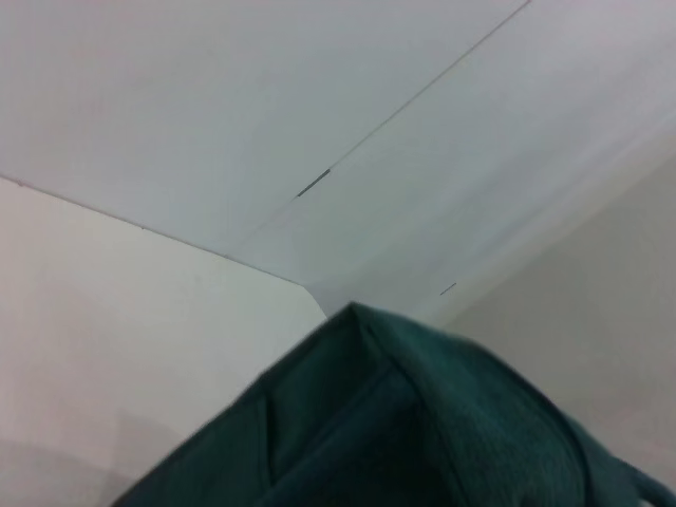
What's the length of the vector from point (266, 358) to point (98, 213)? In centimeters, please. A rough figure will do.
My estimate is 21cm.

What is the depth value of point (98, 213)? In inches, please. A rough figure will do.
20in or so.

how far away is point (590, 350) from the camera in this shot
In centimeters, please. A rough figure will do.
I'd estimate 162cm.

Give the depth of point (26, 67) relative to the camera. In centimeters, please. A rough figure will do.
I'd estimate 37cm.

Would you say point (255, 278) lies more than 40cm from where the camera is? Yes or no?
yes

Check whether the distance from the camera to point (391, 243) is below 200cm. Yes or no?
yes

